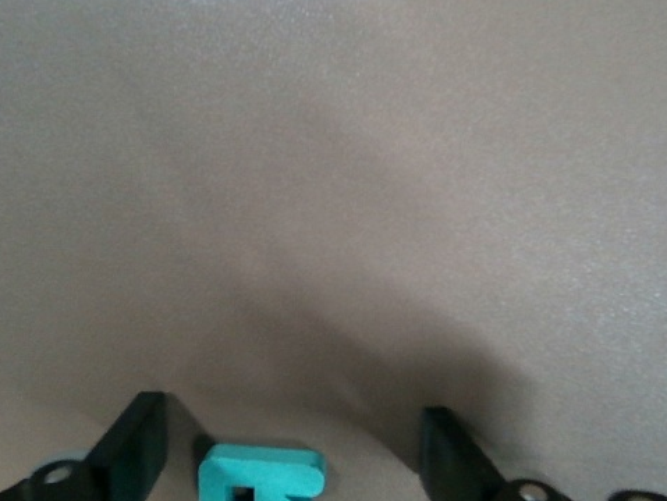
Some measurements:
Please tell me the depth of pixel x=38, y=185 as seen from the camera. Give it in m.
Maybe 0.145m.
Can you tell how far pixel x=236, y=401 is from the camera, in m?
0.150m, roughly.
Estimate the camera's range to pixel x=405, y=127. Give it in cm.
That's 13.4cm.
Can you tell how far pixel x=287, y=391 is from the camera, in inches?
The camera is 5.8in from pixel x=287, y=391.
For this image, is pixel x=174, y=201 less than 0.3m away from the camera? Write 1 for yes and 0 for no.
1
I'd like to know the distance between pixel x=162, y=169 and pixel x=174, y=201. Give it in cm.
Around 0.9cm.
